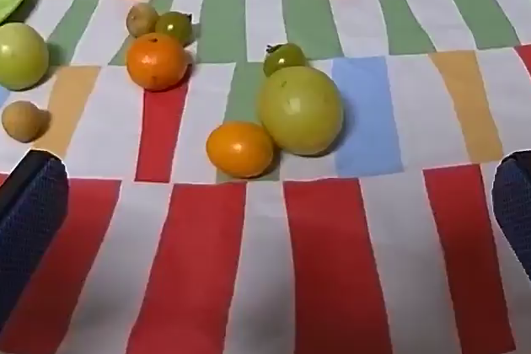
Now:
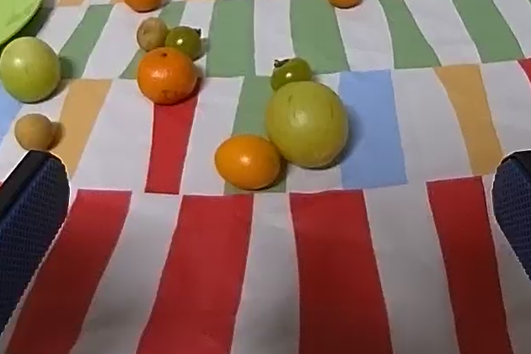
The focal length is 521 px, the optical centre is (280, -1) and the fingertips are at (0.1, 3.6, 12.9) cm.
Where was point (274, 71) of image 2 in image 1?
[266, 56]
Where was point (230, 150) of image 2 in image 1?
[222, 137]
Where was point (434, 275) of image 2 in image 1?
[432, 265]
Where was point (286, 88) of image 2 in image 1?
[280, 73]
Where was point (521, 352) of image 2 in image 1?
[523, 344]
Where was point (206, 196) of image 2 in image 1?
[197, 185]
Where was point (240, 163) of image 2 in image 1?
[233, 151]
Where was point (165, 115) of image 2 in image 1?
[155, 101]
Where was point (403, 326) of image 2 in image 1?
[401, 319]
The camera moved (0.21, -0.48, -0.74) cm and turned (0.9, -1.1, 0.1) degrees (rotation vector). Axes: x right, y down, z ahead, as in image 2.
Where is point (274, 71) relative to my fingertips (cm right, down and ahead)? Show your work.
In image 1: (266, 56)
Lens distortion: small
With the camera's turn undone = (266, 56) rotated by (-0.9, 1.1, -0.1) degrees = (276, 64)
Parallax in y = 64 − 71 = -7 px, too small to triangulate
Depth ≈ 35.7 cm
Right of the camera = (x − centre x) × depth / focal length = (274 − 280) × 35.7 / 521 = -0.4 cm
Down from the camera = (y − centre y) × depth / focal length = (71 − (-1)) × 35.7 / 521 = 4.9 cm
From the fingertips = (right, down, depth) − fingertips = (-0.4, 4.9, 35.7) − (0.1, 3.6, 12.9) = (-0.5, 1.3, 22.8) cm
Between the fingers? no
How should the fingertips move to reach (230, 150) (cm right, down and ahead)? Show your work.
In image 1: (222, 137)
Lens distortion: small
With the camera's turn undone = (222, 137) rotated by (-0.9, 1.1, -0.1) degrees = (232, 146)
Parallax in y = 146 − 150 = -4 px, too small to triangulate
Depth ≈ 28.5 cm
Right of the camera ≈ -2.8 cm
Down from the camera ≈ 8.5 cm
From the fingertips = (right, down, depth) − fingertips = (-2.8, 8.5, 28.5) − (0.1, 3.6, 12.9) = (-2.9, 4.9, 15.6) cm
Between the fingers? no
